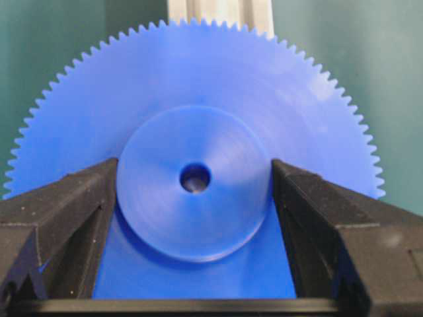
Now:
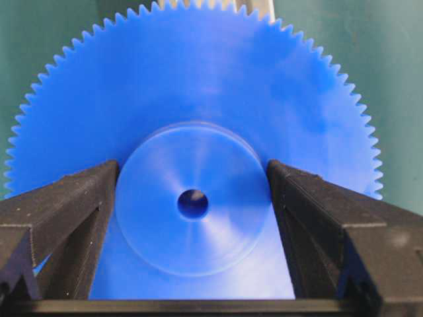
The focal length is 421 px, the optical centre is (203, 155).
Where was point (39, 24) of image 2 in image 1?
out of view
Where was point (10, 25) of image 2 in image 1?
out of view
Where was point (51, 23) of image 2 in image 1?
out of view
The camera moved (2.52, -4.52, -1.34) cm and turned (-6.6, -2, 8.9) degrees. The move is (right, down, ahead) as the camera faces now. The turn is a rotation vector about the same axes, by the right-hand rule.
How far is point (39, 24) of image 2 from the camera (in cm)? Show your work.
Same point in image 1: out of view, so can't triangulate
Depth ≈ 27.2 cm
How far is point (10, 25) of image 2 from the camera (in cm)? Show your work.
Same point in image 1: out of view, so can't triangulate
Depth ≈ 27.5 cm
